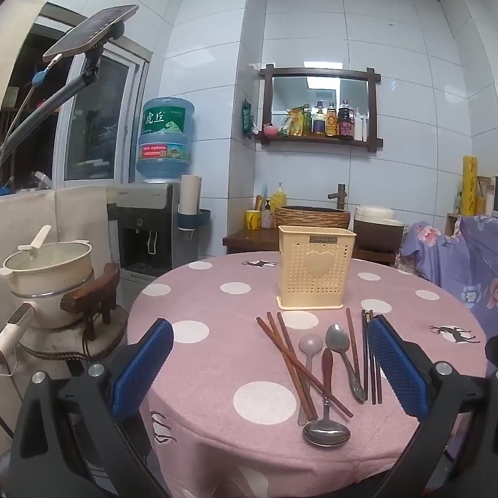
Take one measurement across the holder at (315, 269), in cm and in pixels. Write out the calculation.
True span: about 13.0 cm
Edges: (280, 267), (347, 269)
Apparent span = sqrt((347 - 280)^2 + (269 - 267)^2) = 67 px
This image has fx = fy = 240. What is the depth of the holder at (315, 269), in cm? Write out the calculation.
Distance from the camera = focal length * true span / apparent span = 240 * 13.0 / 67 = 46.6 cm
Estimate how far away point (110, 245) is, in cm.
98.8
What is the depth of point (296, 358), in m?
0.31
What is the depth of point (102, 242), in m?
0.93
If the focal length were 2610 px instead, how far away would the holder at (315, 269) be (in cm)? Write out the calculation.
Distance from the camera = focal length * true span / apparent span = 2610 * 13.0 / 67 = 506.4 cm
